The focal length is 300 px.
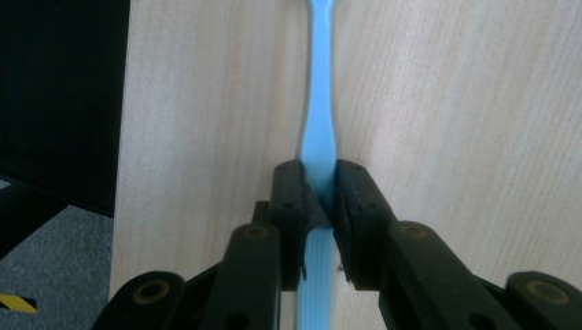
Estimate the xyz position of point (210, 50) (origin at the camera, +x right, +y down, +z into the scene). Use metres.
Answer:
(-0.032, -0.046, 0.120)

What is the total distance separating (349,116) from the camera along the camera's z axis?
119 millimetres

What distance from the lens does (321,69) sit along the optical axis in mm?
117

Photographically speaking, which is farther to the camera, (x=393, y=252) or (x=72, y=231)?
(x=72, y=231)

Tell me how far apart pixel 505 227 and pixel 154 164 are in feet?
0.53

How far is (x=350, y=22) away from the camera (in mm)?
117

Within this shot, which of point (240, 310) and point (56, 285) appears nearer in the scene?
point (240, 310)

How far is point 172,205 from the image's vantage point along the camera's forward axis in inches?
5.36

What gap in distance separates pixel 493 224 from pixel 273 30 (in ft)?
0.42

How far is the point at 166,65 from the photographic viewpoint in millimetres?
122

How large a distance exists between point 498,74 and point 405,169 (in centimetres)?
5.3

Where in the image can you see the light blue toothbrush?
(319,131)

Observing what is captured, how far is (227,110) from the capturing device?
126 millimetres

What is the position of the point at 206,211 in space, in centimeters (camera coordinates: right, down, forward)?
(-3.8, 2.1, 13.7)

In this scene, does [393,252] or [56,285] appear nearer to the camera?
[393,252]

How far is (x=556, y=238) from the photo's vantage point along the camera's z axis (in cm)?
13.7

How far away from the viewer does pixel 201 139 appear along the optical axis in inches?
5.06

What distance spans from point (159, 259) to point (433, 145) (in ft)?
0.45
